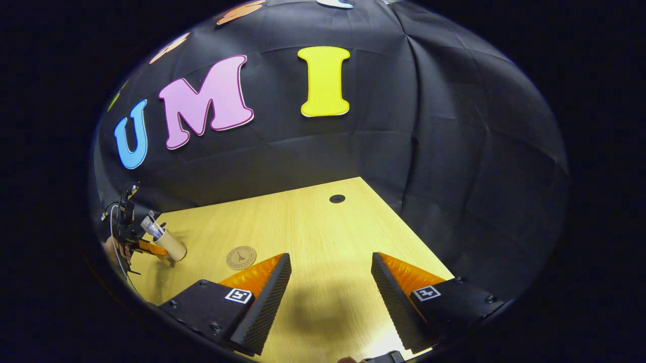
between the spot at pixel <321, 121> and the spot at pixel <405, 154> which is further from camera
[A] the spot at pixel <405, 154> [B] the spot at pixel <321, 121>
A
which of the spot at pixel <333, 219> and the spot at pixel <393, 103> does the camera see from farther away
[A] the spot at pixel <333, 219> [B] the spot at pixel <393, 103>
B
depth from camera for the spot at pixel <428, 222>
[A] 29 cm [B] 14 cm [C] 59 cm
C
